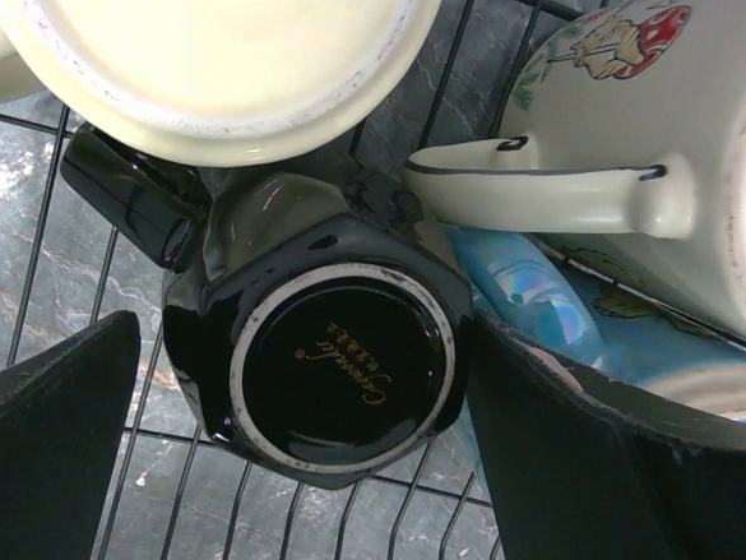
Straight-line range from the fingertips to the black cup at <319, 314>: 1.5in.
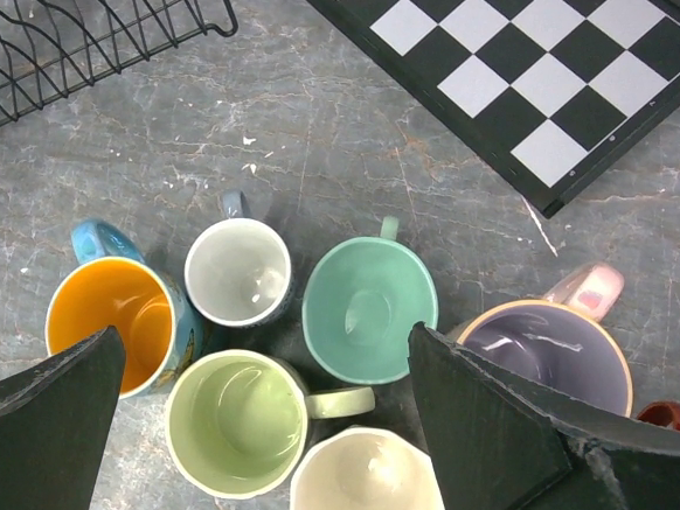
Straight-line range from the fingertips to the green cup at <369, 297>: 9.6in.
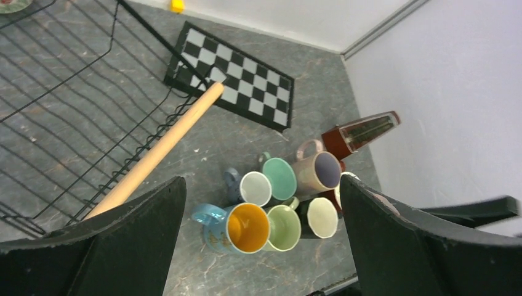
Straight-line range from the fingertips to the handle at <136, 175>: 8.3in.
